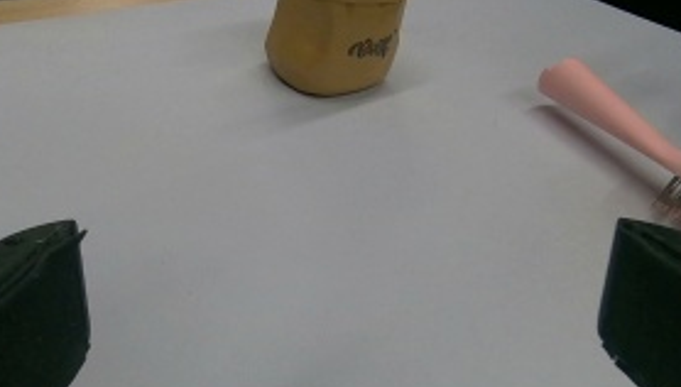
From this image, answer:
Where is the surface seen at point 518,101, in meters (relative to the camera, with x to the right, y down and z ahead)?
(0.122, -0.064, 0.385)

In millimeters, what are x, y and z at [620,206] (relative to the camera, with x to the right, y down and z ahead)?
(151, 8, 303)

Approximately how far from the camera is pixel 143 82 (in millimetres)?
312

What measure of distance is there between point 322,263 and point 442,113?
166 mm

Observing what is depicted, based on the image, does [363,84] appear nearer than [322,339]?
No

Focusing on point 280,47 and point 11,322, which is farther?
point 280,47

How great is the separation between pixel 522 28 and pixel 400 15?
0.742 ft

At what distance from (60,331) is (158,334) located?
0.11 m

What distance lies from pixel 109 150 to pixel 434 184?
167 mm

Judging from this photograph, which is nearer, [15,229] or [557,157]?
[15,229]

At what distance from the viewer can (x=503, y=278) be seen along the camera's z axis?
0.785ft

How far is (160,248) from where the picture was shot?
8.32 inches

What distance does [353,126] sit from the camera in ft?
1.04

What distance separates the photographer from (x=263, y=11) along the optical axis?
434 mm

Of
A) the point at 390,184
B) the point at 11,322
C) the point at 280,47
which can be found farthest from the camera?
the point at 280,47

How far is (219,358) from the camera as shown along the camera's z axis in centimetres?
17.7

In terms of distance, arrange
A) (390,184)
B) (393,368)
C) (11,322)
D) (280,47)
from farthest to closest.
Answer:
(280,47) > (390,184) > (393,368) > (11,322)

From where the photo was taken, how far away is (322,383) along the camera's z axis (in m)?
0.18

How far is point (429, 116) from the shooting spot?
0.34 m

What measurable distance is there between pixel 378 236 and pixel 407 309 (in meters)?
0.04

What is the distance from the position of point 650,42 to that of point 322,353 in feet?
1.65

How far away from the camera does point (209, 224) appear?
0.749 ft

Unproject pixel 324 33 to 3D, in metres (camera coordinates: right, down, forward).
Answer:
(-0.010, -0.093, 0.310)
